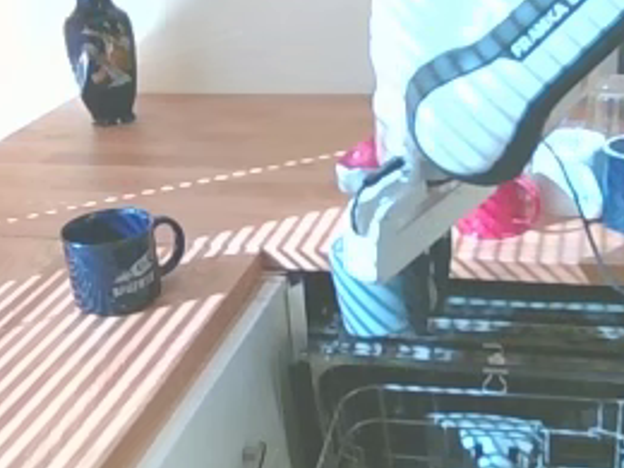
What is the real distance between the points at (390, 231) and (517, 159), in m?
0.167
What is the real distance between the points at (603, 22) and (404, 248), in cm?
28.9
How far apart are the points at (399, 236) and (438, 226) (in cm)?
6.0
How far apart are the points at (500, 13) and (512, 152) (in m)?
0.130
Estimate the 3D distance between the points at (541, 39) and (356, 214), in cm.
22.7
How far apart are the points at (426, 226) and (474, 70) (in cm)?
22.7
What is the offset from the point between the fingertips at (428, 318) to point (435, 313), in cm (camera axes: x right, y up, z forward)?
0.6, 0.5, -0.7
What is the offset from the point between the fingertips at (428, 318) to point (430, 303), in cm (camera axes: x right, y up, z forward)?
-0.1, 1.6, -2.7
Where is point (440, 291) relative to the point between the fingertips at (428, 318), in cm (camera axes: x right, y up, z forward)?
0.9, 2.7, -1.9
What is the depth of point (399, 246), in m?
0.797
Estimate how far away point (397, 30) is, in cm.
72.5
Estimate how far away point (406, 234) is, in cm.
80.1
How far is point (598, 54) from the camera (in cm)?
58.3
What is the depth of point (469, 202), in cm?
87.2
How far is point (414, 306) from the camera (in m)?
0.899
